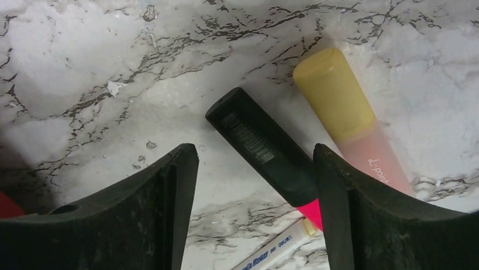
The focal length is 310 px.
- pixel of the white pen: <270, 253>
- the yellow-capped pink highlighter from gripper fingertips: 4.8 centimeters
